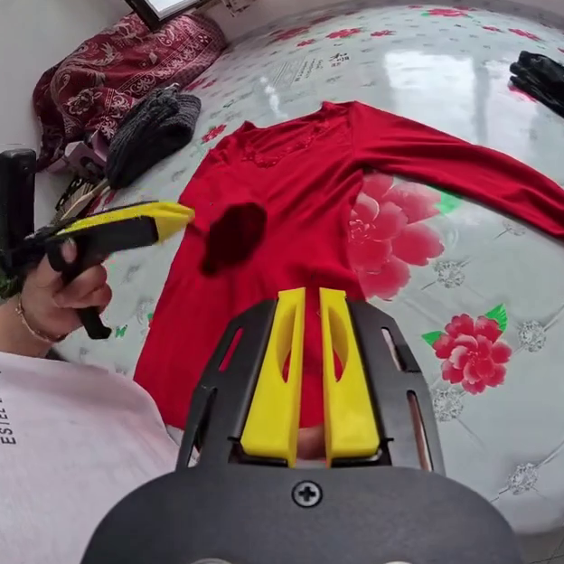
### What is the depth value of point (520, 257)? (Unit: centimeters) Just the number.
19.6

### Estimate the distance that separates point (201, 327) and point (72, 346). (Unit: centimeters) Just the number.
44.2

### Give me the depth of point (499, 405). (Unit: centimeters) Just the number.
15.4

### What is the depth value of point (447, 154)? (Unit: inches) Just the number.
11.0

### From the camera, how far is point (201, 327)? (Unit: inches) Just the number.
12.9

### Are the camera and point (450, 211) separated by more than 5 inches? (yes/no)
Yes.

